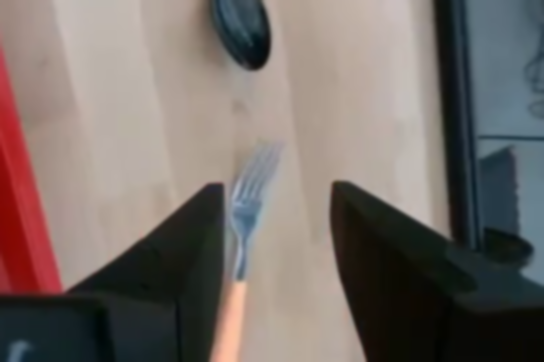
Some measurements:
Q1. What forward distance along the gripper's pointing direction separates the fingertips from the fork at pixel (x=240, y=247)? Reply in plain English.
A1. It's 14.6 centimetres.

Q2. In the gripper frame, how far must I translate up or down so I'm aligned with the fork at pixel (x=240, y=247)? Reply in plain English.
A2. Around 12.1 centimetres down, I think.

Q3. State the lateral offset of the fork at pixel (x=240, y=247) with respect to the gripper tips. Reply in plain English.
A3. 0.6 centimetres left, roughly.

